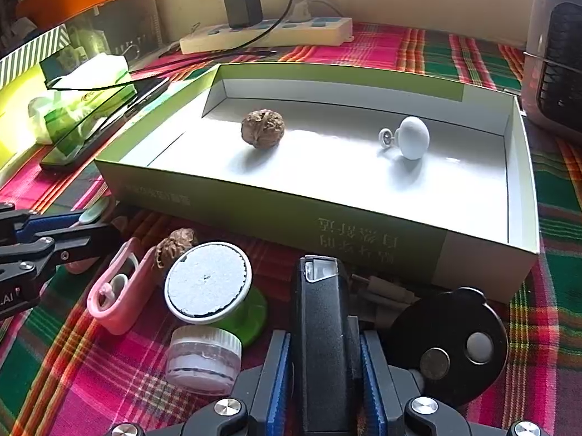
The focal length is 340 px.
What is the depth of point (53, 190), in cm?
23.0
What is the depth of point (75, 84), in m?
0.288
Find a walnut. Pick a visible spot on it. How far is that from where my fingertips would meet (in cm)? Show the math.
Where the fingertips would meet: at (323, 349), depth ~ 12.9 cm
Walnut: at (262, 129), depth ~ 20.2 cm
Forward = object depth - fingertip depth = 20.2 - 12.9 = 7.3 cm
Right of the fingertips ~ -3.7 cm
Down from the fingertips ~ -11.5 cm
Straight-line distance = sqrt(forward**2 + right**2 + down**2) = sqrt(7.3**2 + (-3.7)**2 + (-11.5)**2) = 14.1 cm
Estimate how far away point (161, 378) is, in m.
0.126
